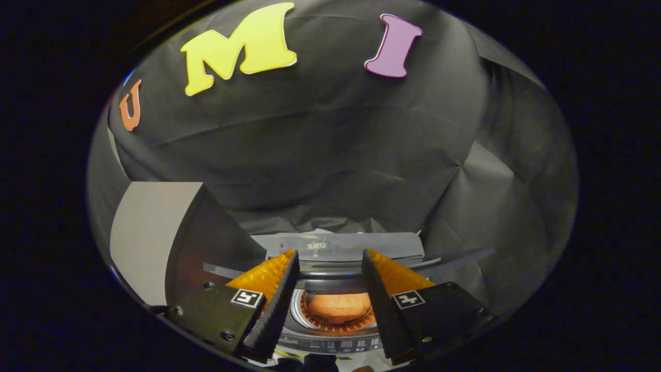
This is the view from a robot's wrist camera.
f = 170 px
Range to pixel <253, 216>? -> Depth: 89.1 cm.
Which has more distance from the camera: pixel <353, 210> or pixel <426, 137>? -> I think pixel <353, 210>.
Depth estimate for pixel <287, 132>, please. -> I'd say 48.0 cm.
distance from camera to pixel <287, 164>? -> Somewhere near 59.9 cm.
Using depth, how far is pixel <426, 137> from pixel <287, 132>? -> The distance is about 46.6 cm.
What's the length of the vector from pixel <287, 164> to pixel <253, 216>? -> Roughly 51.5 cm.
